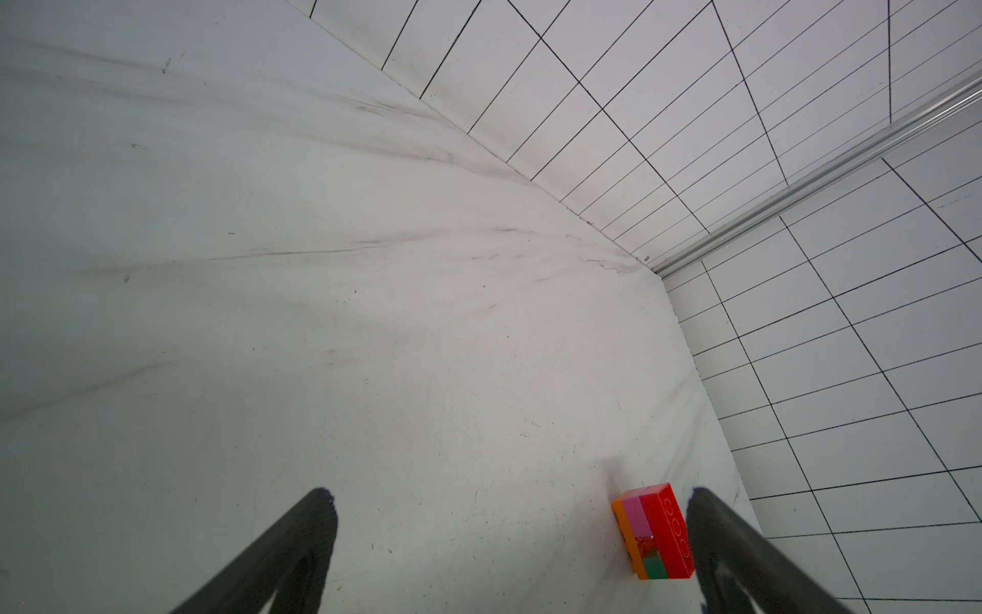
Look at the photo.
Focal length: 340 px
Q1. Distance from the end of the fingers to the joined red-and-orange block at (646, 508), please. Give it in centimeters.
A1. 28.1 cm.

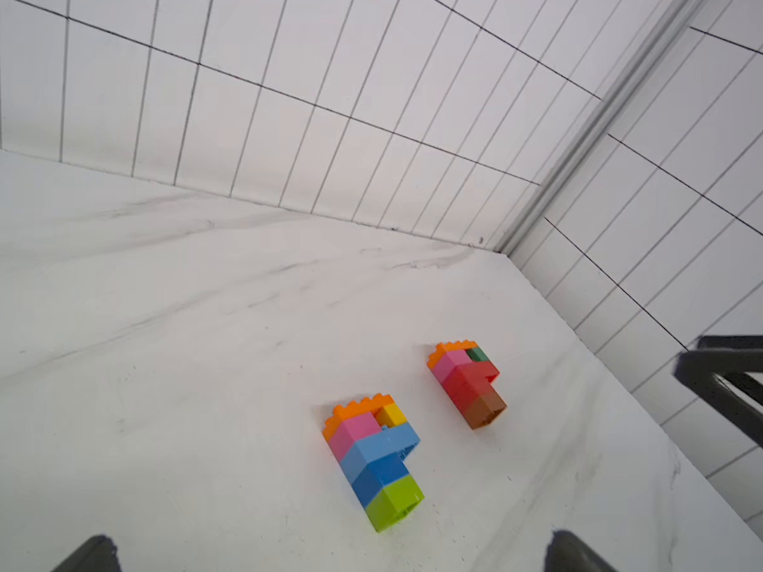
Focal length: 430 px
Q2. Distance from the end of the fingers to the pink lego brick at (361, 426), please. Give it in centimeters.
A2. 25.7 cm.

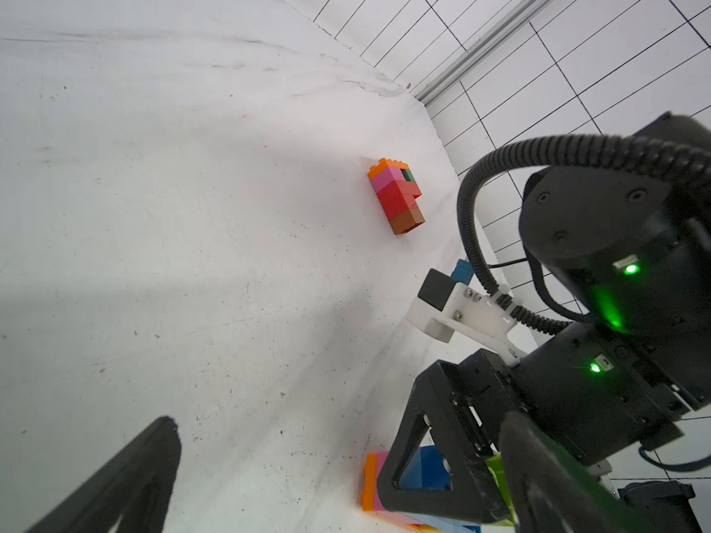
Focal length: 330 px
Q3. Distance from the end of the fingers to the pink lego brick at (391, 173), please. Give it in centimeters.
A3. 35.4 cm.

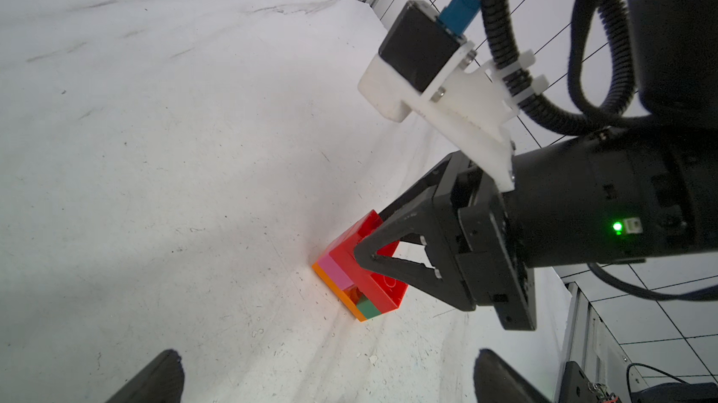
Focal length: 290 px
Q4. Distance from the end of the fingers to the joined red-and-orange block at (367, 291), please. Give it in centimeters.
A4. 14.0 cm.

